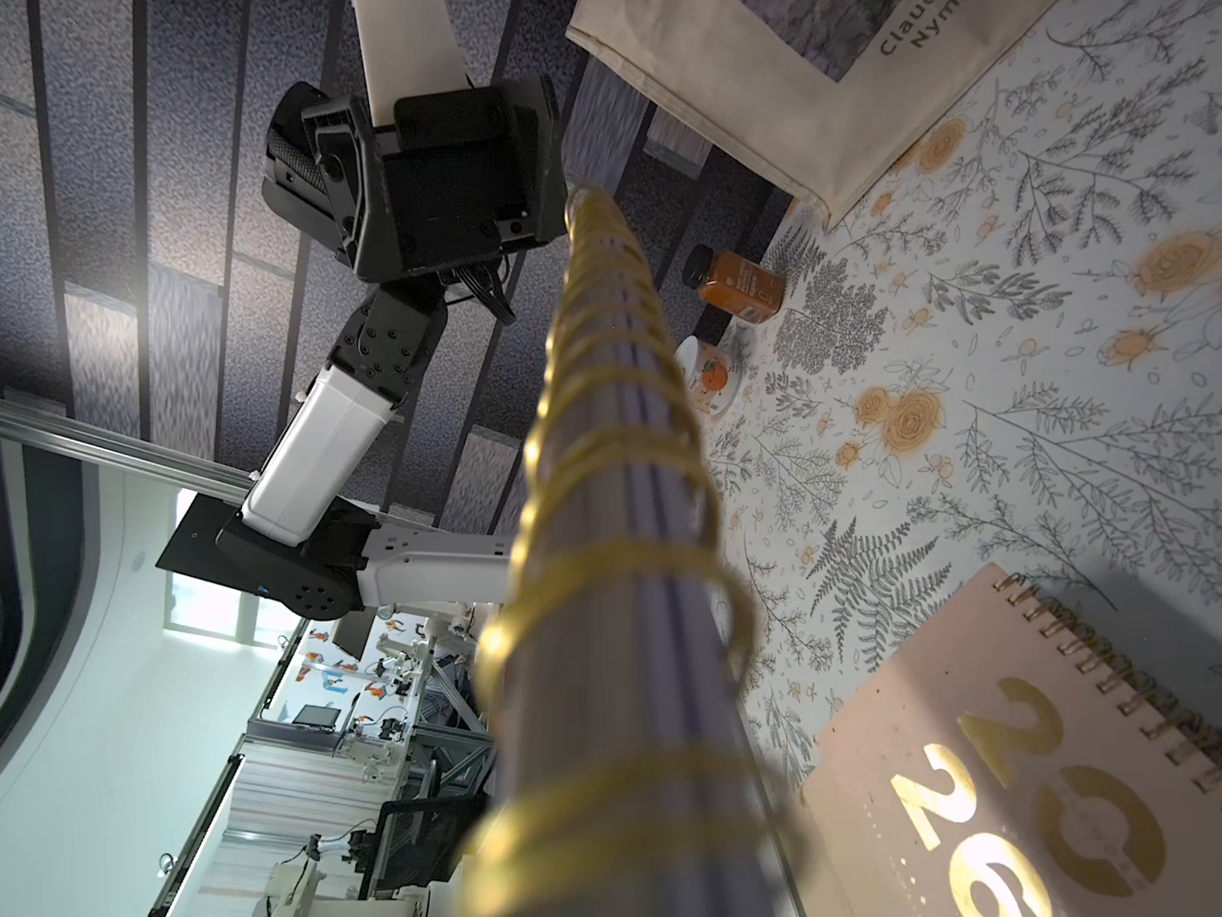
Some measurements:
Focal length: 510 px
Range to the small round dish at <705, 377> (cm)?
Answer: Approximately 59.0 cm.
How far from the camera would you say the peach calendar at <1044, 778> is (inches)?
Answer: Approximately 7.5 in.
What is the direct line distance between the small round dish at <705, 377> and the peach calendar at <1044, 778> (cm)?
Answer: Approximately 44.8 cm.
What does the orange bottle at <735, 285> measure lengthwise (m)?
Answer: Approximately 0.115 m.
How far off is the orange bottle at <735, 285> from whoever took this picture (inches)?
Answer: Approximately 21.4 in.
